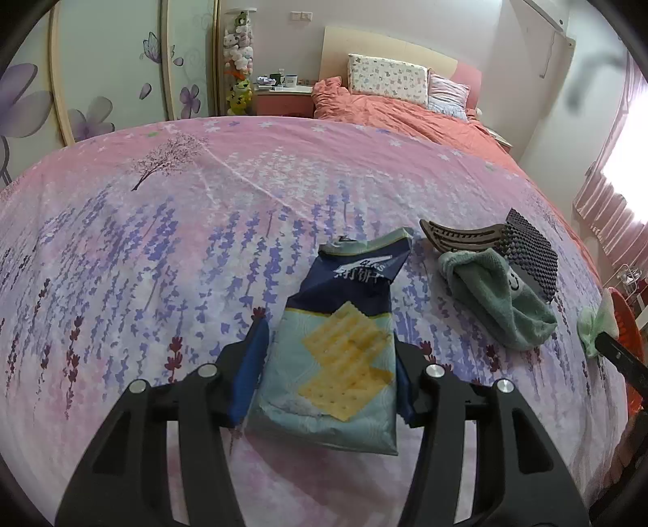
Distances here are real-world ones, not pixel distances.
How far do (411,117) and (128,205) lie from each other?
1.723 m

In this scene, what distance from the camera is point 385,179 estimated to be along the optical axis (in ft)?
0.811

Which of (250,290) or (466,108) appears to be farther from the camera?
(466,108)

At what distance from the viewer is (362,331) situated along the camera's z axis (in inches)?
3.52

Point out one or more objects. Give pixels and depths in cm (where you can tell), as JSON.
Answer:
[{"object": "dark green sock", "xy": [496, 300], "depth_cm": 13.3}, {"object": "cracker packet", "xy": [338, 353], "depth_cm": 8.5}, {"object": "pink lavender-print bedspread", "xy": [162, 243], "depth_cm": 15.9}, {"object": "black mesh sheet", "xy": [531, 251]}]

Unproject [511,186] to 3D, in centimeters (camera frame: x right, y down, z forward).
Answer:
(32.1, -13.4, 32.0)

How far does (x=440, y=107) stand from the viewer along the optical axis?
1.584 meters

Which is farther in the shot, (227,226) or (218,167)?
(218,167)

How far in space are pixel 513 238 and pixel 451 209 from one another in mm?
74

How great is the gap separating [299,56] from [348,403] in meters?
2.283

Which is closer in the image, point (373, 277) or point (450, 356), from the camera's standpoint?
point (373, 277)

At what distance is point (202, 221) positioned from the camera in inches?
7.01

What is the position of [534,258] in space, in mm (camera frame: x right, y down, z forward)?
(198, -7, 170)

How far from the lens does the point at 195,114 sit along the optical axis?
4.659 ft

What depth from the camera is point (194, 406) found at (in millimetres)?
53

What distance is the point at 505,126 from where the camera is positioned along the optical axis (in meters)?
1.909

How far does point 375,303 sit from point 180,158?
27.4 cm

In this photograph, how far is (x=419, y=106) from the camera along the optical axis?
1.558 meters
